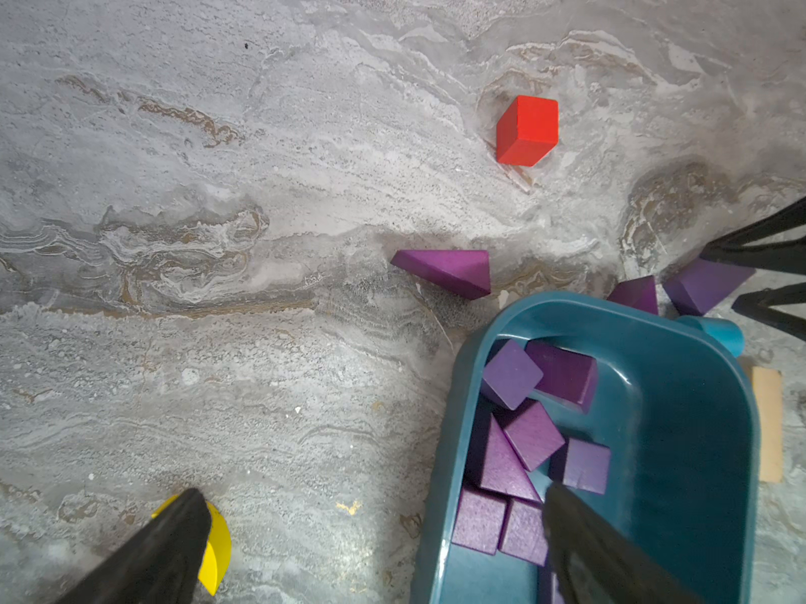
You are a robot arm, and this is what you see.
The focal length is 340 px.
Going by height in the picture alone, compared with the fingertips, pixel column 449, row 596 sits lower.
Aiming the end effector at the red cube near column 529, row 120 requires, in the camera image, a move up.
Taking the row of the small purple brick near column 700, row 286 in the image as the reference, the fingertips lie below it.
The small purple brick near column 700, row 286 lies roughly 28 cm from the fingertips.
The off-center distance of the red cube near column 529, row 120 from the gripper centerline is 10 cm to the right.
